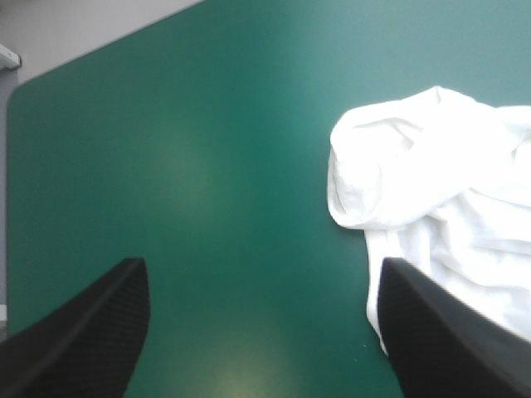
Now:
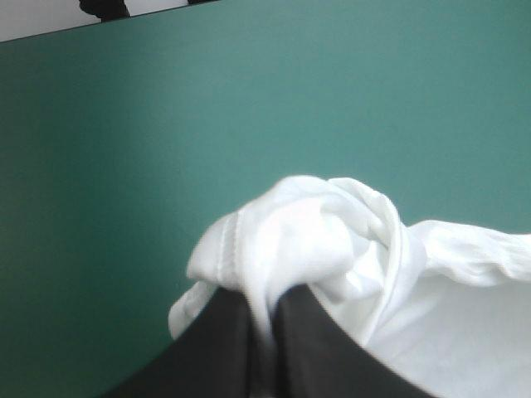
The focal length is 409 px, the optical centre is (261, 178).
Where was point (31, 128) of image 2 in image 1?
[211, 67]
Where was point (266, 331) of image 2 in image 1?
moved
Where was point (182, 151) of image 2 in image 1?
[339, 69]
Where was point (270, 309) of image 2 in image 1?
moved
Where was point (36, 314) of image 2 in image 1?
[228, 217]
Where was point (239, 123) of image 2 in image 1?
[397, 31]
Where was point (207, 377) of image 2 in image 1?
on the gripper
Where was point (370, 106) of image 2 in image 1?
out of view
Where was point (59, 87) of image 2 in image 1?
[229, 29]
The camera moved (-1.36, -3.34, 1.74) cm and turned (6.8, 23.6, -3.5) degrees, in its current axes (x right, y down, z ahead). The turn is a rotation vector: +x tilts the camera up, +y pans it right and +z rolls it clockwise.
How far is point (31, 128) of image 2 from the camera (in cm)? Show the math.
In image 1: (211, 67)
Lens distortion: small
Corrected for the turn = (211, 67) rotated by (-6.8, -23.6, 3.5) degrees = (30, 97)
Disparity in y = 97 - 128 = -31 px
Pixels from centre = 97 - 178 = -81 px
Depth = (focal length * move down - pixels from centre * move ahead) / disparity = (409 * (-3.34) - (-81) * 1.74) / (-31) = (-1366.06 - (-140.94)) / (-31) = -1225.12 / (-31) = 39.5 cm
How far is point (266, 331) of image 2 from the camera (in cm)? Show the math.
In image 1: it moved, so can't triangulate
Depth ≈ 9.1 cm
